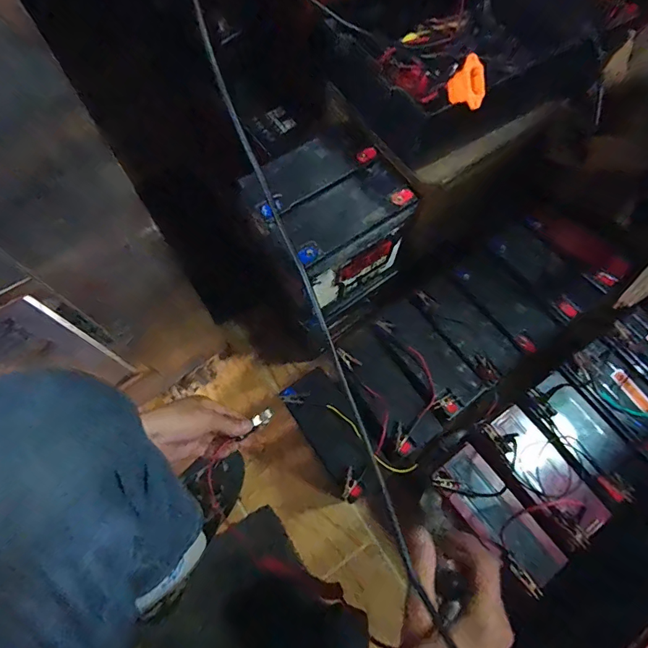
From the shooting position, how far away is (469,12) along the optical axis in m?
0.604

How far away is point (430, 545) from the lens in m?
0.364

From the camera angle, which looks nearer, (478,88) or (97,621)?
(97,621)

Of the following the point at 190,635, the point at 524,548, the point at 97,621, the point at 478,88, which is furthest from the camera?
the point at 190,635

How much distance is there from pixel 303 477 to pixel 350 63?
60.9cm

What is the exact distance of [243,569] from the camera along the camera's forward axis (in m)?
0.676

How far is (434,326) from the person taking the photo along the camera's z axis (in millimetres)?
646

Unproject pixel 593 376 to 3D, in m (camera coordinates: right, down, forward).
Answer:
(0.389, 0.075, 0.613)

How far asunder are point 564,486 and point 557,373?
15.6 cm

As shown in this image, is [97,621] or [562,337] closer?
[97,621]

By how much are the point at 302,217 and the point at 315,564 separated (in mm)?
536

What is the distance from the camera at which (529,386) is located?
23.69 inches

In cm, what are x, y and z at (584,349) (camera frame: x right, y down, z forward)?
(38.1, 3.7, 62.2)

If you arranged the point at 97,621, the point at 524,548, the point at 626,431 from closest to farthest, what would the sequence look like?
the point at 97,621 < the point at 524,548 < the point at 626,431

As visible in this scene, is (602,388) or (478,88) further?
(602,388)

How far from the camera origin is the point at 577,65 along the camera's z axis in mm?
585

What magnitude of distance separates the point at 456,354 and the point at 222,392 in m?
0.416

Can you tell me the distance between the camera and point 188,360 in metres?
0.775

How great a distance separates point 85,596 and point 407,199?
0.479 metres

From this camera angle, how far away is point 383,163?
21.21 inches

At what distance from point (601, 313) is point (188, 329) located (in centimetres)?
67.5

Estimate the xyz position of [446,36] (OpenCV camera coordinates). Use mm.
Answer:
(167, -394, 583)

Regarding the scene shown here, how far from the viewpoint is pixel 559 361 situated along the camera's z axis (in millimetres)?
621
